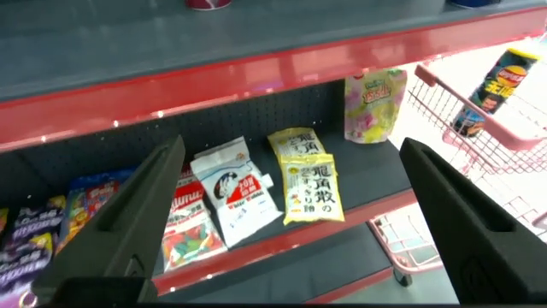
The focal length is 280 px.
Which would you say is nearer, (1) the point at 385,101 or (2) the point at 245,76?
(2) the point at 245,76

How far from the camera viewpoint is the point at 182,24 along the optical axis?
1.134 ft

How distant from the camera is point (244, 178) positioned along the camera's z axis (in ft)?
2.10

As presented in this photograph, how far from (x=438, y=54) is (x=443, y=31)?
27mm

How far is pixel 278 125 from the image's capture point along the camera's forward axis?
0.78 metres

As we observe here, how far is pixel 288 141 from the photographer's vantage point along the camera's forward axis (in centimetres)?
76.0

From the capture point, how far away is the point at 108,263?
68 mm

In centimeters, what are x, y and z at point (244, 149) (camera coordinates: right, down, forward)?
(-6.6, -2.5, 69.4)

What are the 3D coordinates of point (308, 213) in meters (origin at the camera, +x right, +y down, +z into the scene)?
(0.081, 0.117, 0.607)

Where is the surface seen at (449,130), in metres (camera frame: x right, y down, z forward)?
(0.435, -0.071, 0.678)

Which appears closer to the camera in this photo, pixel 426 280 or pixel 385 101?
pixel 385 101

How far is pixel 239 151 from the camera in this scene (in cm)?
69.0

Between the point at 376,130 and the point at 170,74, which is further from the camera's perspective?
the point at 376,130

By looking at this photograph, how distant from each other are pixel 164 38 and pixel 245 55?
10.6 centimetres

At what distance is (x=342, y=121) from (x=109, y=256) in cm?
82.1

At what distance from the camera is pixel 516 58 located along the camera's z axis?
53.9 cm

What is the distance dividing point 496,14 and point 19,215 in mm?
943

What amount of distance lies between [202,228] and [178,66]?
39.1cm

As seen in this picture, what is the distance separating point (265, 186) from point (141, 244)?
0.57 metres

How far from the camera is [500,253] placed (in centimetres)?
7.1

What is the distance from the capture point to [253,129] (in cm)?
75.9

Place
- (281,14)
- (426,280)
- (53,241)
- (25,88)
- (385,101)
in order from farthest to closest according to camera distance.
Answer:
(426,280) > (385,101) > (53,241) > (281,14) > (25,88)

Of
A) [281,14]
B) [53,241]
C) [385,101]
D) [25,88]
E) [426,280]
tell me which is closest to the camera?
[25,88]
